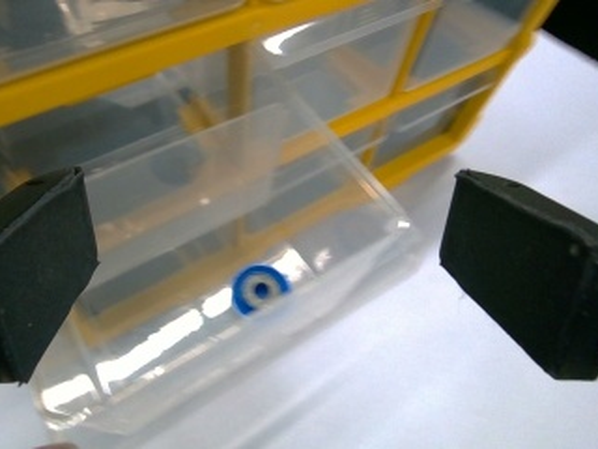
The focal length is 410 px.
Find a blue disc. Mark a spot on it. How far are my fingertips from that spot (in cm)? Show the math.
Where the fingertips would meet: at (262, 207), depth: about 10.8 cm
Blue disc: at (262, 285), depth: about 19.5 cm
Forward = object depth - fingertip depth = 19.5 - 10.8 = 8.7 cm
Right of the fingertips: about 0.4 cm
Down from the fingertips: about 3.4 cm
Distance = sqrt(forward^2 + right^2 + down^2) = sqrt(8.7^2 + 0.4^2 + 3.4^2) = 9.3 cm
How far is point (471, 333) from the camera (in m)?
0.312
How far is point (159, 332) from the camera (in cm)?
30.2
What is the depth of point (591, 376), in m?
0.071
